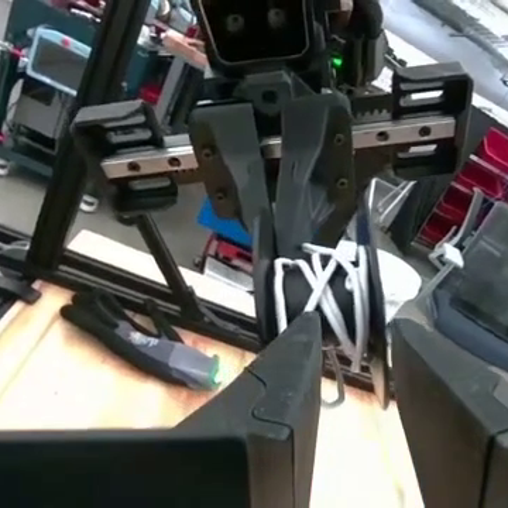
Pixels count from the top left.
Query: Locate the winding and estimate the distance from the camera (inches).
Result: column 335, row 288, 5.8 inches
